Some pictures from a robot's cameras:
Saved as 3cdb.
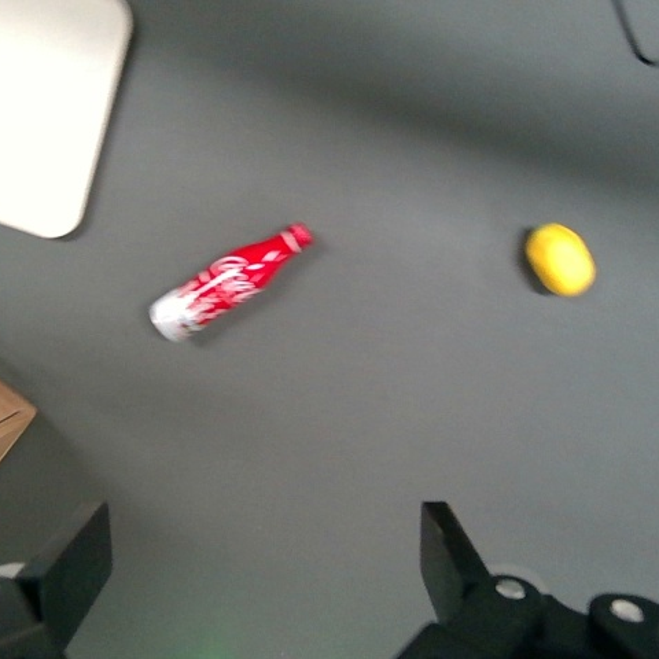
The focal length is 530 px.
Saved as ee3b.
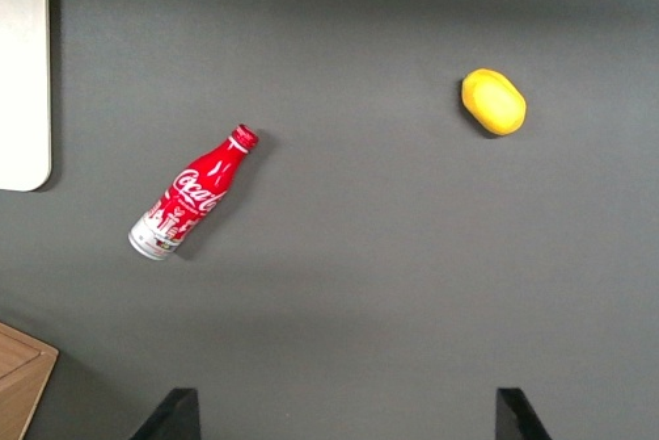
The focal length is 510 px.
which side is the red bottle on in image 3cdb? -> left
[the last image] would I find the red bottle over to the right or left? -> left
